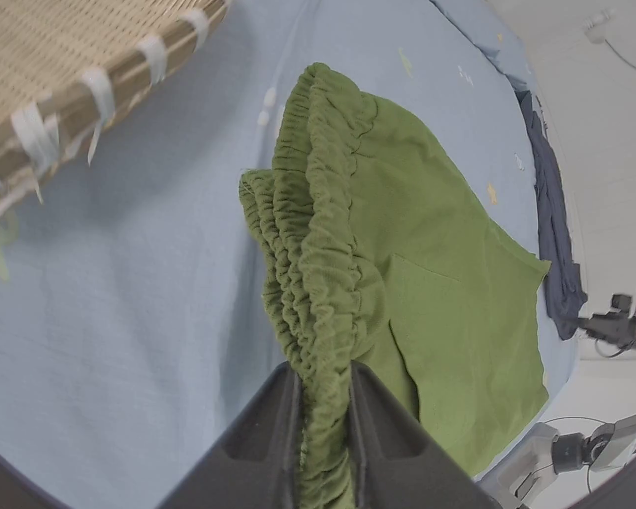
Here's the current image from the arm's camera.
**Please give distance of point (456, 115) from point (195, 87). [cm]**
34.5cm

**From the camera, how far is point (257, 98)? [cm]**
15.8cm

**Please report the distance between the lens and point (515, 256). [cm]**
30.2cm

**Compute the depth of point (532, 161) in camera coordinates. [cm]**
51.7cm

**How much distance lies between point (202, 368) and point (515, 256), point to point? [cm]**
38.2cm

